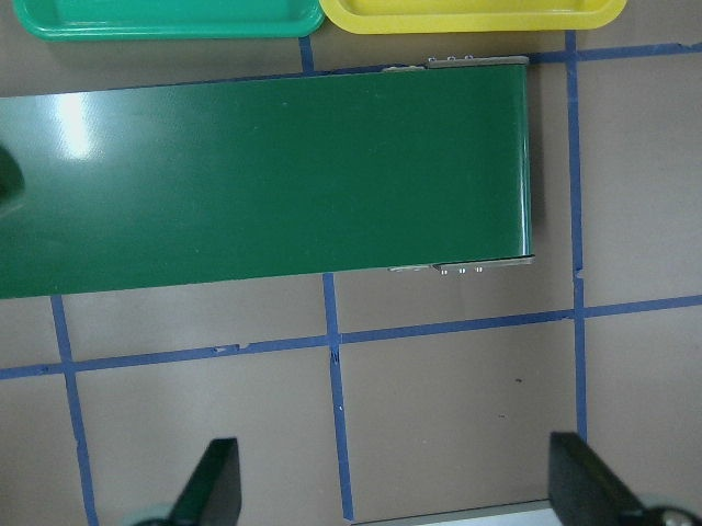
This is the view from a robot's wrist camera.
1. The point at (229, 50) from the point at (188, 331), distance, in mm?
254
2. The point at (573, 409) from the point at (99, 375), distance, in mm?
457
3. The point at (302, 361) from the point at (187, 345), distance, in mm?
108
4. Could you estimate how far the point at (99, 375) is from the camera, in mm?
474
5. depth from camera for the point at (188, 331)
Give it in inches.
18.6
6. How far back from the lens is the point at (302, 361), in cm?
48.3
